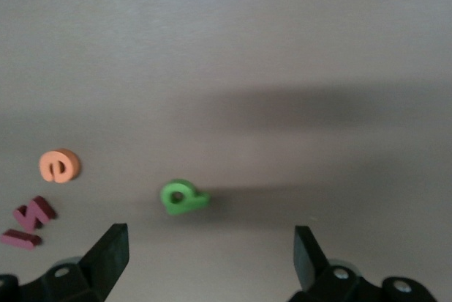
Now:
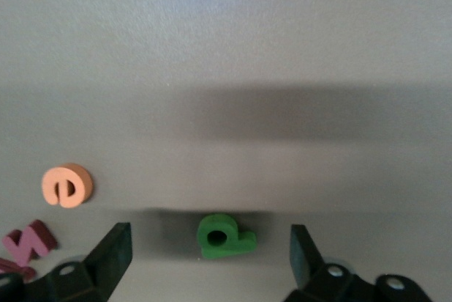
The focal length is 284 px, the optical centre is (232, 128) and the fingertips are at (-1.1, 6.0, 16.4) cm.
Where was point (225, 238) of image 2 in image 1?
[184, 197]
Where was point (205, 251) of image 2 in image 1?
[169, 208]
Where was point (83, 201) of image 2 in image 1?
[72, 177]
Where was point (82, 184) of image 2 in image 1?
[70, 163]
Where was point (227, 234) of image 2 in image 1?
[185, 194]
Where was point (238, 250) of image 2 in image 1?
[194, 206]
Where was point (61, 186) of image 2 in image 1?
[54, 166]
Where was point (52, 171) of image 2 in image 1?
[46, 154]
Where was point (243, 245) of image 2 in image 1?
[198, 202]
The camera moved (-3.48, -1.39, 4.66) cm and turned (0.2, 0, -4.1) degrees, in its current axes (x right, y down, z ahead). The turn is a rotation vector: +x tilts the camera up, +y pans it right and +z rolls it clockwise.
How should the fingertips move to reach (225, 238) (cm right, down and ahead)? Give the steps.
In image 1: (184, 197)
Lens distortion: small
With the camera's turn undone = (184, 197) rotated by (-0.2, 0, 4.1) degrees = (179, 194)
Disparity in x = 179 - 225 = -46 px
Pixels from centre = 179 - 232 = -53 px
Depth = (focal length * move right - pixels from centre * move ahead) / disparity = (284 * (-3.48) - (-53) * 4.66) / (-46) = (-988.32 - (-246.98)) / (-46) = -741.34 / (-46) = 16.1 cm
Right of the camera = (x - centre x) * depth / focal length = (225 - 232) * 16.1 / 284 = -0.4 cm
Down from the camera = (y - centre y) * depth / focal length = (238 - 128) * 16.1 / 284 = 6.2 cm
Offset = (right, down, depth) - fingertips = (-0.4, 6.2, 16.1) - (-1.1, 6.0, 16.4) = (0.7, 0.2, -0.3) cm
Between the fingers? yes
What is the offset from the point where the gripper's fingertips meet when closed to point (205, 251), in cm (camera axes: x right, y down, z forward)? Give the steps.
In image 1: (169, 208)
Lens distortion: small
With the camera's turn undone = (169, 208) rotated by (-0.2, 0, 4.1) degrees = (163, 204)
Disparity in y = 204 - 251 = -47 px
Pixels from centre = 204 - 128 = 76 px
Depth = (focal length * move down - pixels from centre * move ahead) / disparity = (284 * (-1.39) - 76 * 4.66) / (-47) = (-394.76 - 354.16) / (-47) = -748.92 / (-47) = 15.9 cm
Right of the camera = (x - centre x) * depth / focal length = (205 - 232) * 15.9 / 284 = -1.5 cm
Down from the camera = (y - centre y) * depth / focal length = (251 - 128) * 15.9 / 284 = 6.9 cm
Offset = (right, down, depth) - fingertips = (-1.5, 6.9, 15.9) - (-1.1, 6.0, 16.4) = (-0.4, 0.9, -0.5) cm
Between the fingers? yes
